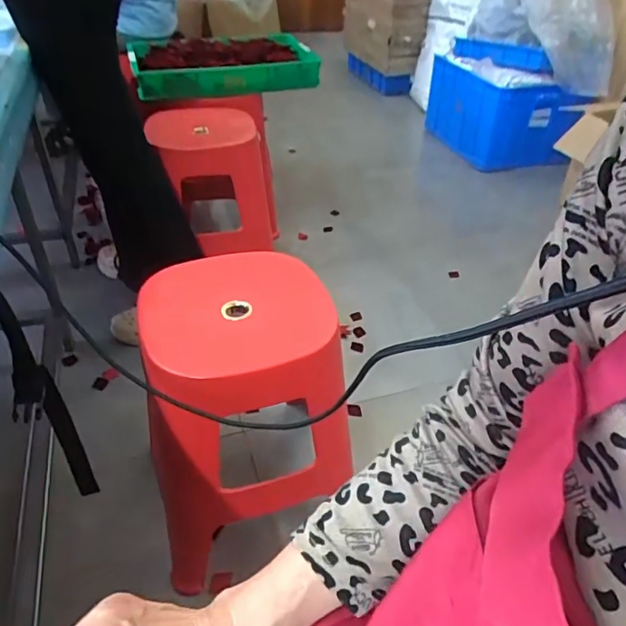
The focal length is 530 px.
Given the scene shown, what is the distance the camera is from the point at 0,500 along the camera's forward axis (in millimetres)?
1070

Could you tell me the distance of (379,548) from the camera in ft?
1.07

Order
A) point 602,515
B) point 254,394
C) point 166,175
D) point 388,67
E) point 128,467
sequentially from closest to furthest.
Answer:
1. point 602,515
2. point 254,394
3. point 128,467
4. point 166,175
5. point 388,67

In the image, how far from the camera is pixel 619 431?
20.0 centimetres

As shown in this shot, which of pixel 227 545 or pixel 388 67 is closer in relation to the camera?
pixel 227 545

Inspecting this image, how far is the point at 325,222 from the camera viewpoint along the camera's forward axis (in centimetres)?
192.9

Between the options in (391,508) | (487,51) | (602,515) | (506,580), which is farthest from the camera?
(487,51)

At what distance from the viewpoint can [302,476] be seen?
0.85m

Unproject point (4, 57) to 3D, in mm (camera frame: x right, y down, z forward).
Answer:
(-545, -451, 932)

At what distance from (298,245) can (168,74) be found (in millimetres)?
772

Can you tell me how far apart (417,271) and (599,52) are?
98.7cm

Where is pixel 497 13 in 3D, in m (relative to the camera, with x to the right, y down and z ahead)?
(0.695, -1.127, 1.985)

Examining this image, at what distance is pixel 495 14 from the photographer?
6.541ft

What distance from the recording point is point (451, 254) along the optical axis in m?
2.02

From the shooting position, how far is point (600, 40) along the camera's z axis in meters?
1.83

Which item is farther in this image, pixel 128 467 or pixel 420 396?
pixel 420 396

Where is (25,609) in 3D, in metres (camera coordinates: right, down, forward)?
(-0.389, 0.402, 0.716)

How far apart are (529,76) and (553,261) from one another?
6.475ft

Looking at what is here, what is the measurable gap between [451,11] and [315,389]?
209.8 cm

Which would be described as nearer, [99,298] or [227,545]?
[227,545]

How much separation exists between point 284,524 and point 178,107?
1158 mm

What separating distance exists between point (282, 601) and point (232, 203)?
161.9cm

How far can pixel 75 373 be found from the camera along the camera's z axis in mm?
1357
